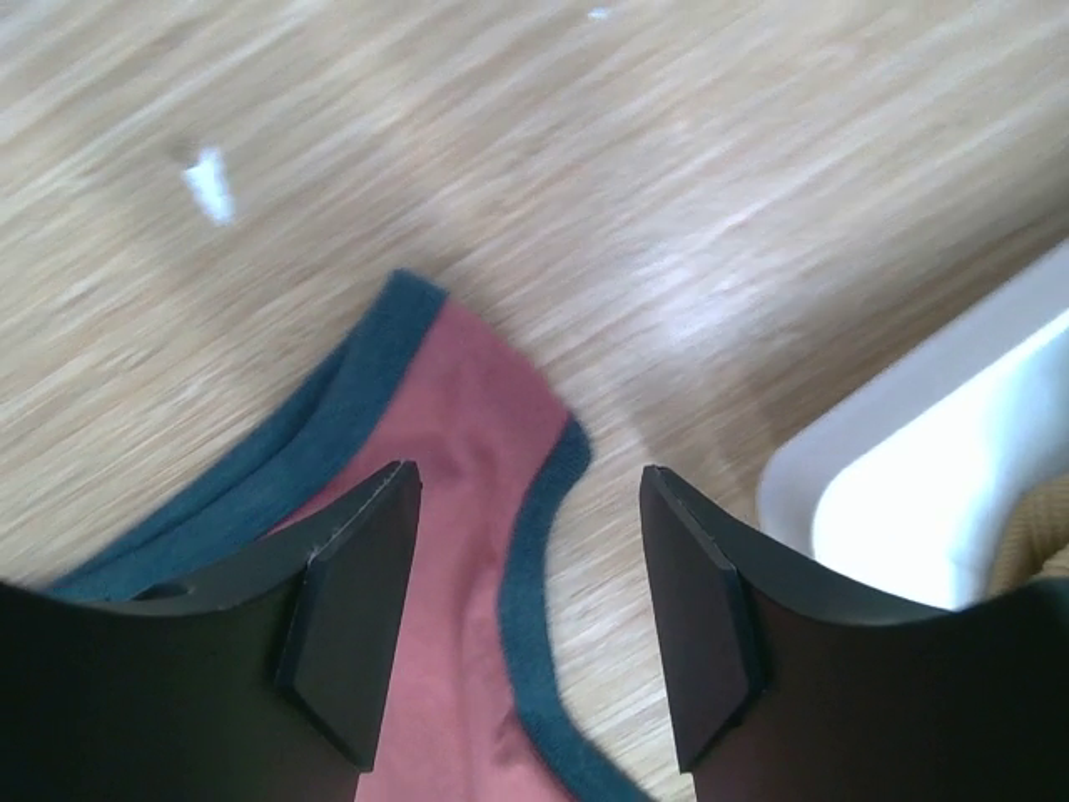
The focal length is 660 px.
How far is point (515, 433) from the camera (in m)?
0.195
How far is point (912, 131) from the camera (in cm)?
18.6
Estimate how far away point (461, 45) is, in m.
0.176
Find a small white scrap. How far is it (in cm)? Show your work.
Location: (206, 179)
Edges: (199, 152), (216, 224)
Apparent size = sqrt((216 - 199)^2 + (224 - 152)^2) = 74 px
Physical size: about 1.9 cm
Distance from the camera = focal length * physical size / apparent size = 660 * 1.9 / 74 = 16.9 cm
